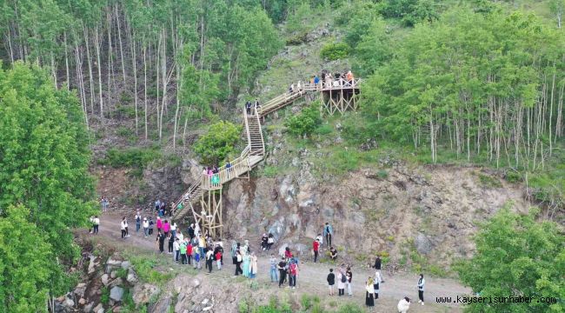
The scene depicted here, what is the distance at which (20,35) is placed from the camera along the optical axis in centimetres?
4512

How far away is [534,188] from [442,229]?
5.33 metres

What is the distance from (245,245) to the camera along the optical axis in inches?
1085

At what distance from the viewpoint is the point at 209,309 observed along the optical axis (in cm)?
2488

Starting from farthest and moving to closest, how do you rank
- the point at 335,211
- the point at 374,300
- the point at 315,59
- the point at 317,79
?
the point at 315,59, the point at 317,79, the point at 335,211, the point at 374,300

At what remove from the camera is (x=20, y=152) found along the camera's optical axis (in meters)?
25.1

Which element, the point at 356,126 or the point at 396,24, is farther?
the point at 396,24

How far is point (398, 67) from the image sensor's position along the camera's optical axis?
33125mm

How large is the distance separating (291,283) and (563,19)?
3029cm

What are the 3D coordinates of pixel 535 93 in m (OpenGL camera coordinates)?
(13.50, 3.36, -28.84)

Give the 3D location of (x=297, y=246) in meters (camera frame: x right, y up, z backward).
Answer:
(0.84, -4.95, -29.80)

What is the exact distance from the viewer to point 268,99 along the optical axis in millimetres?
42094

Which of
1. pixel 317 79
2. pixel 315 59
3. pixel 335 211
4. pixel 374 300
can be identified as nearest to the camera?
pixel 374 300

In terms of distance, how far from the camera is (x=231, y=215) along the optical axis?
110ft

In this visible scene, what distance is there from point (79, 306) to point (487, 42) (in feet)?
87.1

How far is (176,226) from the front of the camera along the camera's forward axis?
3394cm

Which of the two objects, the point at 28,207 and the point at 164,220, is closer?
the point at 28,207

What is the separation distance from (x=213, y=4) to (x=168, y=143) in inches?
559

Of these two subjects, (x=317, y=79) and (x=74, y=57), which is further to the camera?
(x=74, y=57)

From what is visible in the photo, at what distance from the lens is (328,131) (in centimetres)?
3488

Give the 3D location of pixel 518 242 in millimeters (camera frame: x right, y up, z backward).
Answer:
(7808, -2833, -17906)

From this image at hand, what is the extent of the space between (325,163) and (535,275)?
16051 mm

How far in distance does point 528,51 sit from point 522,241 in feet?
53.8
